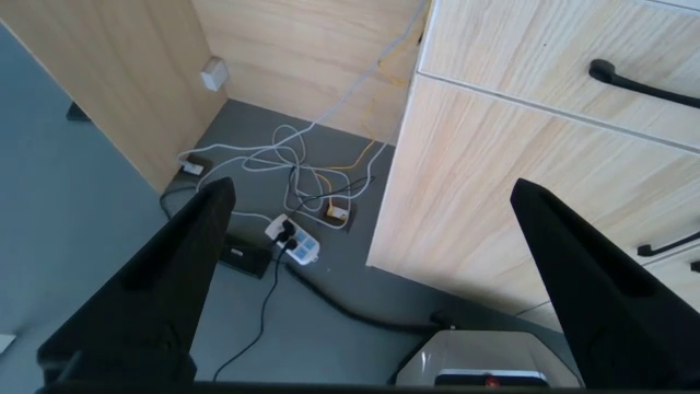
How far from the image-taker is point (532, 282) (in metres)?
0.785

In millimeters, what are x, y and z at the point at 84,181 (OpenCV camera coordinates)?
(-821, -57, 1123)

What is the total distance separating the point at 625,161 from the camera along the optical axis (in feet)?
1.426

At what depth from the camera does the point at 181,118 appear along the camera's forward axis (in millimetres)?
1105

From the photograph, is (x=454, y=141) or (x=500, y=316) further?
(x=500, y=316)

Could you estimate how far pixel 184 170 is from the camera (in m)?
1.164

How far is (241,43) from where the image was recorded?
1.068 m

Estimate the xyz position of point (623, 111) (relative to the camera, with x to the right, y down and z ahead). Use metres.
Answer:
(0.287, -0.092, 0.381)

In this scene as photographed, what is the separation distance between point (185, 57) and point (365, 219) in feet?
2.313

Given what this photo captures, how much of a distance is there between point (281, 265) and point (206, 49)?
2.269 feet

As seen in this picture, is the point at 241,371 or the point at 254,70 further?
the point at 254,70

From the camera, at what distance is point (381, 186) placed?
46.76 inches

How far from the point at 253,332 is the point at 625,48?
37.67 inches

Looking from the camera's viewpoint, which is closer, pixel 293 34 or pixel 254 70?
pixel 293 34

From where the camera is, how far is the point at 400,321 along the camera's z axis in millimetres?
1012

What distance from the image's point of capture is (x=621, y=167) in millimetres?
445

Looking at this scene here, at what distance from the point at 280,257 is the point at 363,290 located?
25.9cm
